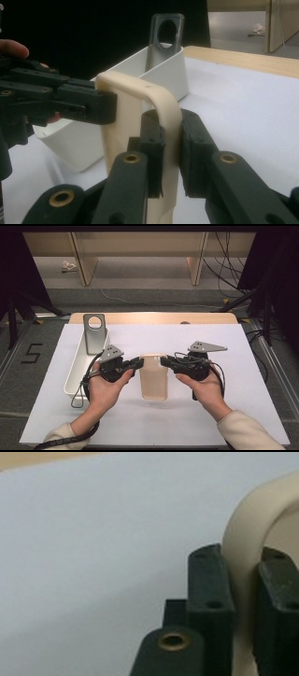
Input: Is the surface at <217, 502> more distant from the camera than 50 cm?
Output: nope
Input: Looking at this photo, what's the depth of the surface at <206, 460>, in cm? Leave out the unit.
Output: 47.0
Input: Looking at this photo, what's the depth of the surface at <170, 489>, in cm? Leave out the unit.
Output: 41.7
Input: Tell me if the surface at <155, 494> is beyond 90 cm from the camera.
Output: nope
Input: Estimate the camera's range to the surface at <68, 658>. Use cm. Leave out the unit.
Output: 26.6
Input: How far does the surface at <61, 664> lie from the point of view of this shot, in cm? Leave out the unit.
Output: 26.3
Input: Distance between the surface at <206, 460> and the surface at <61, 664> please
Use cm. Leave out the unit.
Output: 30.7
Input: how far away is the surface at <217, 502> from the surface at <68, 658>
Use cm. Leave out the unit.
Output: 22.9
